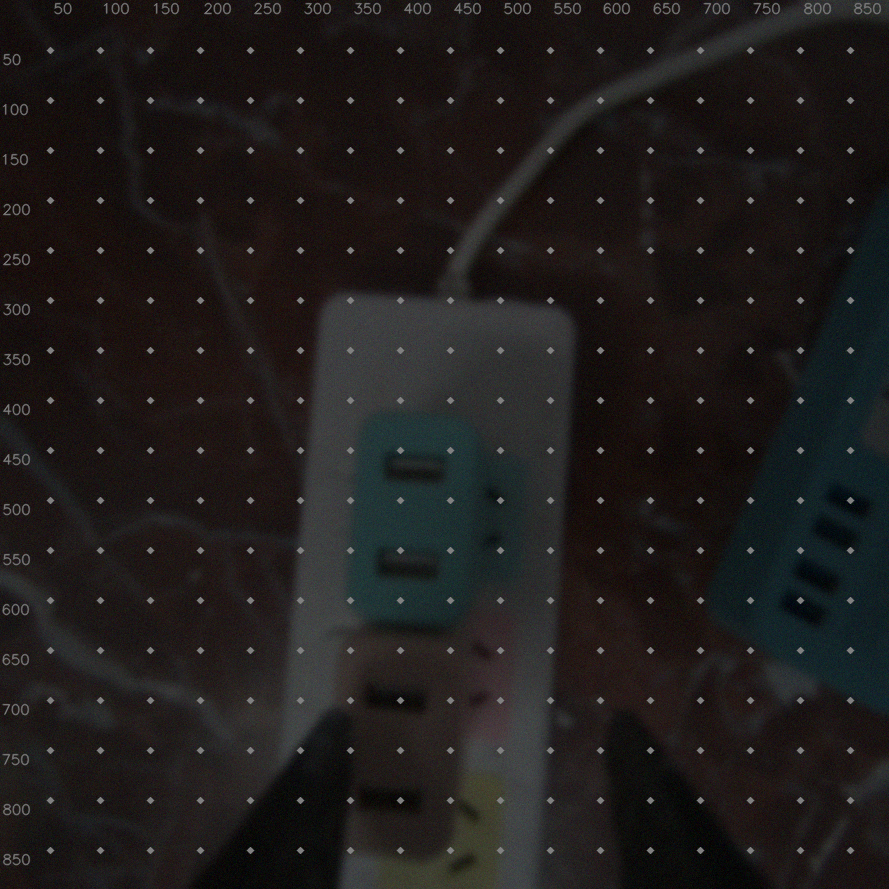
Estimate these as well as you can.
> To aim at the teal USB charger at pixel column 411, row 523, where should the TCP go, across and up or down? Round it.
You'd go 1 centimeter to the left and 3 centimeters up.
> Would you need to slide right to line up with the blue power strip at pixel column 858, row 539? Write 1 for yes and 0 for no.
1
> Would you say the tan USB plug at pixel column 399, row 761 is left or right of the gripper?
Left, as far as I can tell.
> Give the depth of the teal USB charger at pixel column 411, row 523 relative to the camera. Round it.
About 10 centimeters.
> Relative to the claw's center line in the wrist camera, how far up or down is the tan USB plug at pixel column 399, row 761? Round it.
Move 1 centimeter down.
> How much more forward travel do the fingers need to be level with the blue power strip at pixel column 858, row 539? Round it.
That'd be 5 centimeters.
